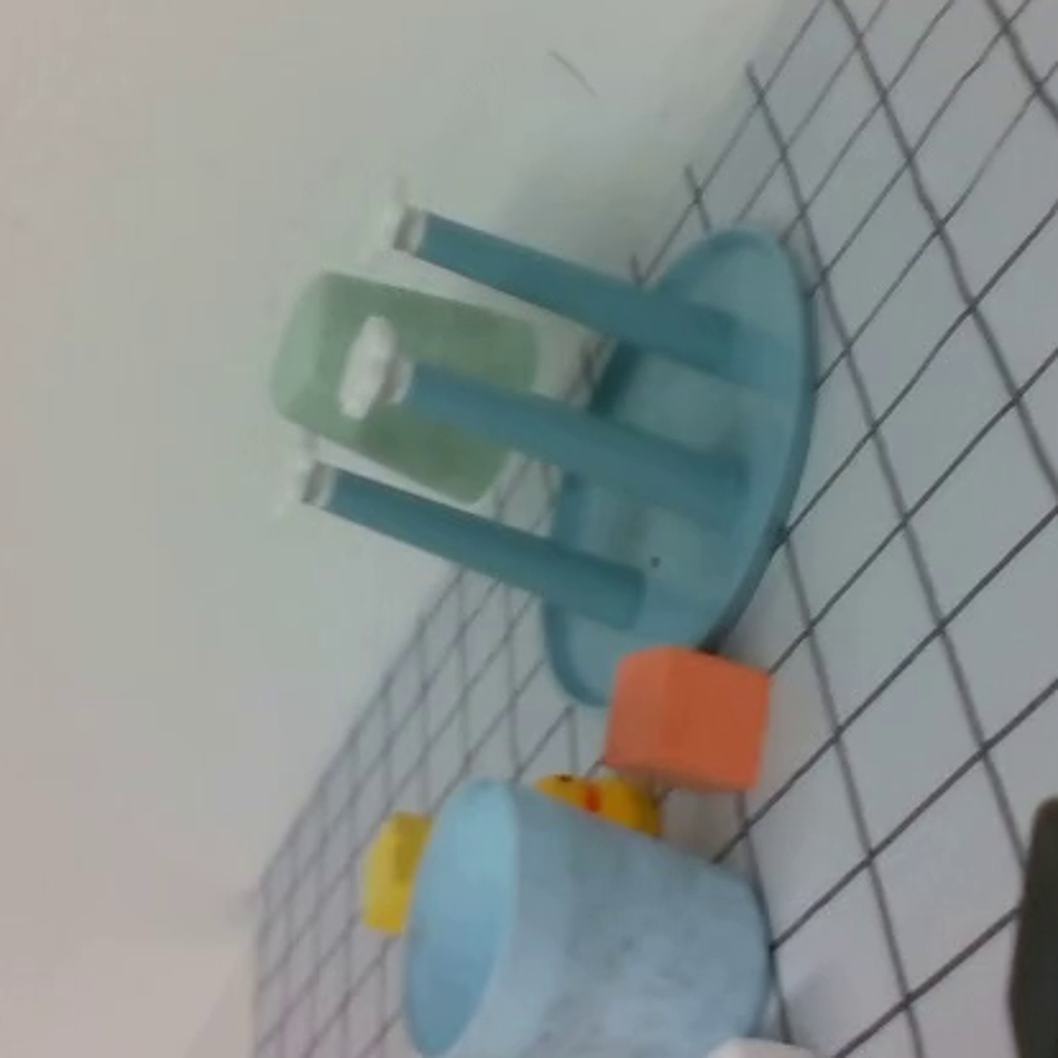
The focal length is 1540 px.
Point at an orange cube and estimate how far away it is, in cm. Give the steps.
Location: (686, 709)
Endpoints: (610, 704), (761, 731)
Size in pixels = √((761 - 610)² + (731 - 704)²) = 153 px
Physical size ≈ 4.3 cm
Distance from the camera = focal length × physical size / size in pixels = 1540 × 4.3 / 153 = 43.3 cm
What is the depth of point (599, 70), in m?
0.564
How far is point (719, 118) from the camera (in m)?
0.576
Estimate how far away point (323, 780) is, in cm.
79.1
